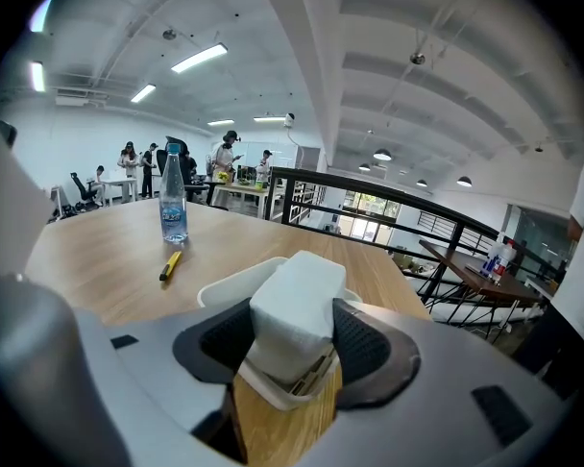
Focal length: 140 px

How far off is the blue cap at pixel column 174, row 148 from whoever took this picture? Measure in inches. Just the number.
9.4

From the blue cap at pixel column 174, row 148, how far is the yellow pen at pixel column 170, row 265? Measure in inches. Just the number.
9.8

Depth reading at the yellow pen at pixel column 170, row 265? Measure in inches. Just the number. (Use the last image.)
8.3

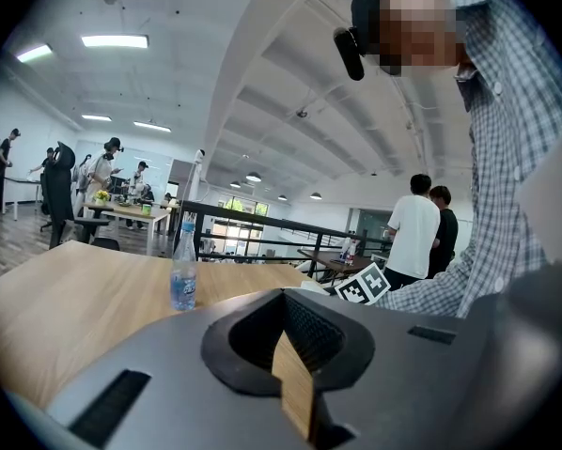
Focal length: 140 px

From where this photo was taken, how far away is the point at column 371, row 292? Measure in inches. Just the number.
8.8

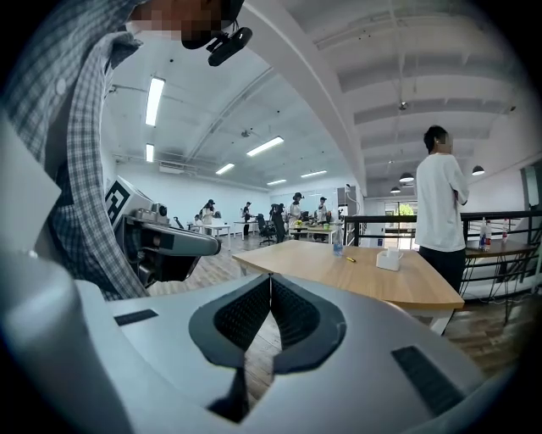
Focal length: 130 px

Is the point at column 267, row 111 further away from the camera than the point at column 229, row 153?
no

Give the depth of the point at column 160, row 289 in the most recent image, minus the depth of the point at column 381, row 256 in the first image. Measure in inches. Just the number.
33.8

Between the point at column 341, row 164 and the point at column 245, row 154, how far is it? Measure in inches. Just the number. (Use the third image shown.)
178.0

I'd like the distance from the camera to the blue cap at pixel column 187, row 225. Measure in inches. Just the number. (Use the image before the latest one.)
11.8

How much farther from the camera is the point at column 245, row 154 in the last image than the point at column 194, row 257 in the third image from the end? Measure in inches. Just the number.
186.6

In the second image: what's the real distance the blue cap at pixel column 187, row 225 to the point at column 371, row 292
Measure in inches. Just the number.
16.3

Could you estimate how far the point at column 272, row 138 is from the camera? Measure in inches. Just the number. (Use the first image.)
190.3

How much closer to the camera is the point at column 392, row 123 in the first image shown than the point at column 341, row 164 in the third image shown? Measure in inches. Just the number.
89.5

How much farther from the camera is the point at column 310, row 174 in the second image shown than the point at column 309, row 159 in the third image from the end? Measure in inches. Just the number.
32.7

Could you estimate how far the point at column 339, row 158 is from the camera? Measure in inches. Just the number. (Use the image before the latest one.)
167.0

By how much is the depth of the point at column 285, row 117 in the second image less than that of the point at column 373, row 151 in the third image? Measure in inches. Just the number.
30.0

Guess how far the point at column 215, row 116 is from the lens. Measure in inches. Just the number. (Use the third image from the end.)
180.0

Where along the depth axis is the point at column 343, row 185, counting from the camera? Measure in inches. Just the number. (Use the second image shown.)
210.5

